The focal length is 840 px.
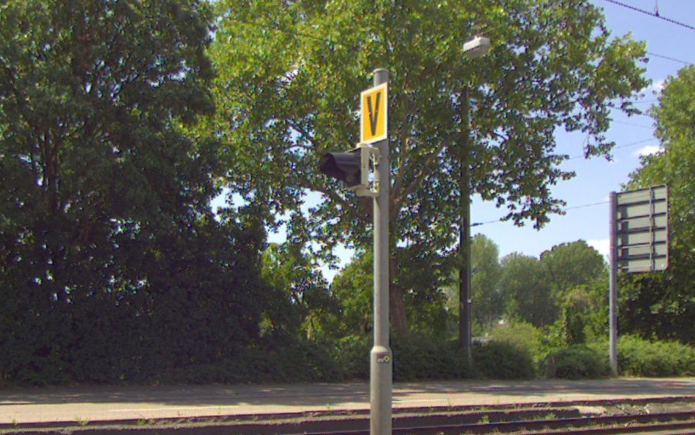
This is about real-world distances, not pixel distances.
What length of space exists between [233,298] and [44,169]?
6.92 meters

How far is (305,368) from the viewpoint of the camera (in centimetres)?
2713

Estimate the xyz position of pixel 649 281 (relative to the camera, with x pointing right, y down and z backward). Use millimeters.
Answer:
(16075, 3458, -48008)

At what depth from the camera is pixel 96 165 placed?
19.0 m

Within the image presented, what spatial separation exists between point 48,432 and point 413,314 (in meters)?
34.3

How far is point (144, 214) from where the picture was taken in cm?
2041

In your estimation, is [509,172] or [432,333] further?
[432,333]

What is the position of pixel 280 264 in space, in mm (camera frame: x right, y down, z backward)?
(-3193, 2066, -39107)

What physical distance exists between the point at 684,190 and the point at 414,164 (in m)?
21.3

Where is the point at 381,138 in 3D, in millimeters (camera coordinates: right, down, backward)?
(227, -552, -6411)

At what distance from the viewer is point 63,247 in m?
22.1

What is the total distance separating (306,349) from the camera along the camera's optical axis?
27.6m

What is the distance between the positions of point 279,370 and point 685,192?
2920cm

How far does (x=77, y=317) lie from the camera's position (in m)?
22.5

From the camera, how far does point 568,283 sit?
48.9 metres

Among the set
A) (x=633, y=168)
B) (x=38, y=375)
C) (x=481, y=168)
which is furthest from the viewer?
(x=633, y=168)

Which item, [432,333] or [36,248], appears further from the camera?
[432,333]

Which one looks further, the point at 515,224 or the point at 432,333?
the point at 432,333

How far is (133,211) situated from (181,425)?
356 inches

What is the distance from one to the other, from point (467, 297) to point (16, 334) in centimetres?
1761

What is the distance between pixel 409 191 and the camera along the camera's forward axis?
31972 millimetres

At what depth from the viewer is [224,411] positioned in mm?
15040

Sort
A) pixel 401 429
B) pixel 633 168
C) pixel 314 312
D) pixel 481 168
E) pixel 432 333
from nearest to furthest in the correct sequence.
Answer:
pixel 401 429
pixel 481 168
pixel 432 333
pixel 314 312
pixel 633 168
